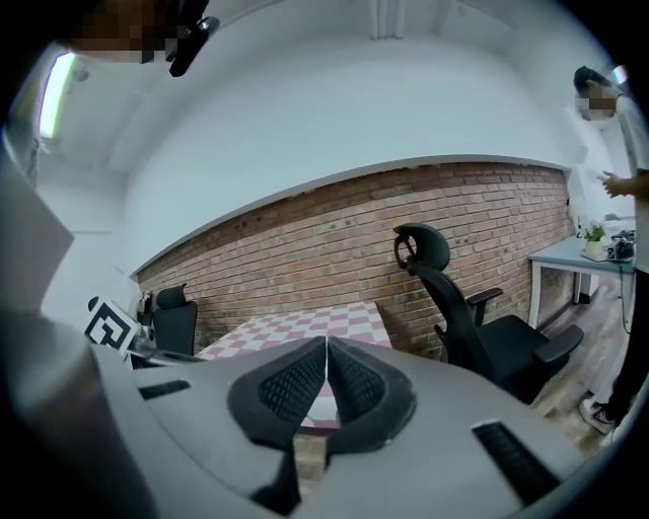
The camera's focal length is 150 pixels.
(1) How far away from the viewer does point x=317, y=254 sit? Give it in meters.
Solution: approximately 0.859 m
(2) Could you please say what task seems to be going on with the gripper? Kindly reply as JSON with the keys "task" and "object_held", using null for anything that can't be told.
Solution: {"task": null, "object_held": null}
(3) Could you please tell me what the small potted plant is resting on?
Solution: The small potted plant is on the light blue table at the right.
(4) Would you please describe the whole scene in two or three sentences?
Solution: A wide, fisheye view shows a room with a brick lower wall and a white upper wall, with a gripper's dark jaws in the foreground. Beyond the gripper are a table with a pink and white checkered top, black office chairs, and a light blue table with a potted plant. A person stands at the right edge, and part of another person's head appears at the top left.
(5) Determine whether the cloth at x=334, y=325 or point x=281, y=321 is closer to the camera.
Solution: the cloth at x=334, y=325
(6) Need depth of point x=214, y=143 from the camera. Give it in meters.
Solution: approximately 0.796 m
